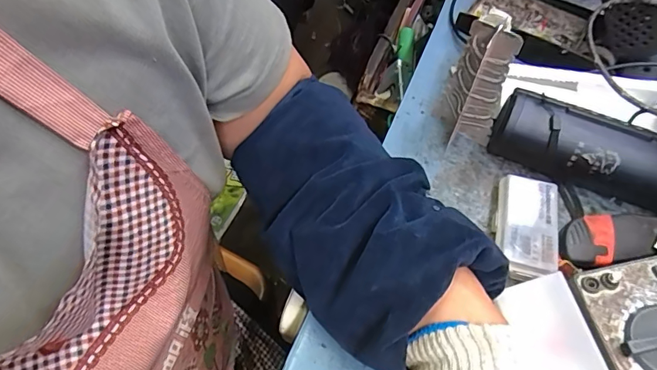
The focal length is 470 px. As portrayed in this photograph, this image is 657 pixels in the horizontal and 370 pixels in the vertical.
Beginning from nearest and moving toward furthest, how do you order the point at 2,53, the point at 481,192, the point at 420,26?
the point at 2,53 → the point at 481,192 → the point at 420,26

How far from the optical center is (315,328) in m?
0.327

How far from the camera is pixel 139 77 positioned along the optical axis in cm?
23.7

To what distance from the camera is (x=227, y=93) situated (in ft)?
1.020

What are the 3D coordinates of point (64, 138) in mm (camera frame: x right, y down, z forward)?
(-121, -21, 213)

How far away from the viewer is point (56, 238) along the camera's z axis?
0.231 m

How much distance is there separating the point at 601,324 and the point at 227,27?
0.998 feet

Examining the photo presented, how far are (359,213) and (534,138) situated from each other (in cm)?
17.9

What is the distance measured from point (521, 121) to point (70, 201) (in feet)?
1.070

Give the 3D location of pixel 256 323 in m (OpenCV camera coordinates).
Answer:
(-0.088, 0.169, 0.567)

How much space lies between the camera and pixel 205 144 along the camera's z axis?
319mm

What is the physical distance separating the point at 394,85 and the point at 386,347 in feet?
1.300

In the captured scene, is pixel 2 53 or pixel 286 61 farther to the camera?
pixel 286 61

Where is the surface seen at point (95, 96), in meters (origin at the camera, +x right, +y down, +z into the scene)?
(-0.111, -0.042, 0.223)

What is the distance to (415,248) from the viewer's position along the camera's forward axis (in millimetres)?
262

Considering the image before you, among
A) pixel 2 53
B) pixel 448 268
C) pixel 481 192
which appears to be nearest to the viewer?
pixel 2 53

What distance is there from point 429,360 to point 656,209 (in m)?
0.263

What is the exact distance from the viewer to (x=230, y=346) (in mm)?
442

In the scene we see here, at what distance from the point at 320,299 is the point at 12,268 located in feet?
0.556

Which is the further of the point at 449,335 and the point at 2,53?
the point at 449,335

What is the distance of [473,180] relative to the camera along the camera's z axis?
0.403m

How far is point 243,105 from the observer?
325 millimetres
